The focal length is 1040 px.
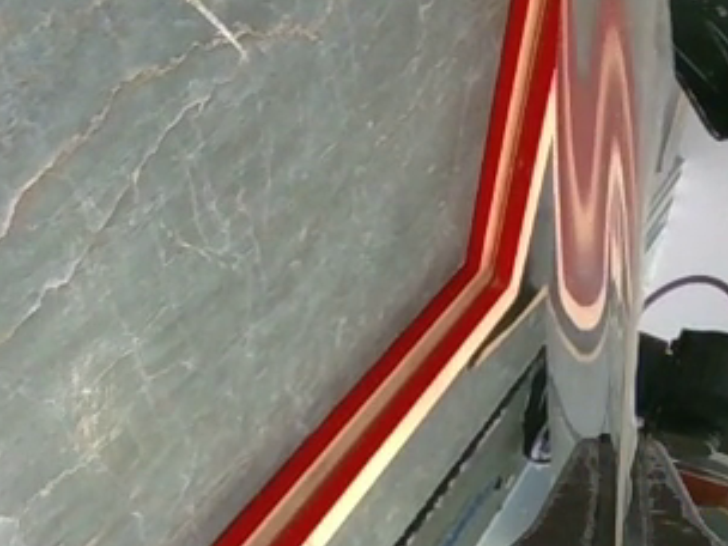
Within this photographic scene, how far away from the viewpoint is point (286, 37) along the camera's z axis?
0.258 m

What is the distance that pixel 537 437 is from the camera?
2.423 feet

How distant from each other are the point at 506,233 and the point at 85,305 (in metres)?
0.253

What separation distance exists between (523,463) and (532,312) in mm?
168

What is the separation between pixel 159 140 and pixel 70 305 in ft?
0.123

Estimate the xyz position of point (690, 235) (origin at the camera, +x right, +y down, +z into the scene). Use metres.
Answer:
(0.331, -0.039, 1.024)

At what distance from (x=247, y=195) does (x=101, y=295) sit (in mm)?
51

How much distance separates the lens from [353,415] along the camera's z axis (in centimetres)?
37.4

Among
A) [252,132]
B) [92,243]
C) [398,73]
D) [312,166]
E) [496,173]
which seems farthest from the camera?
[496,173]

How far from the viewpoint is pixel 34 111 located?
196 mm

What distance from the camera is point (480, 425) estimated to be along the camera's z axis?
59.8 centimetres

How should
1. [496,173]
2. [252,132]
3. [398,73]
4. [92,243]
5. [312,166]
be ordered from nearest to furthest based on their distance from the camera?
[92,243] → [252,132] → [312,166] → [398,73] → [496,173]

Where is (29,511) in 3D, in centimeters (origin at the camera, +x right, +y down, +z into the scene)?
(-6.7, 5.0, 23.7)

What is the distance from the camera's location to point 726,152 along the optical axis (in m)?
0.965

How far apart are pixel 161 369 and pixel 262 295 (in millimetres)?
42

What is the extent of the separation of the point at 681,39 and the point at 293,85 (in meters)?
0.177

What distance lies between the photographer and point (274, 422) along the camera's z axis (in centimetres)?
33.3

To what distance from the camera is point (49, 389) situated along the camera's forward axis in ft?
0.746

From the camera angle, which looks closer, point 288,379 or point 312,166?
point 312,166

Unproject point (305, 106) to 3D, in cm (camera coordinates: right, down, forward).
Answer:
(-1.3, -4.2, 27.8)

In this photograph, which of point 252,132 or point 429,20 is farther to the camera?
point 429,20

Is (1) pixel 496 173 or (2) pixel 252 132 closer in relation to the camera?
(2) pixel 252 132

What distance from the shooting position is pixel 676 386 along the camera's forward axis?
0.726 metres
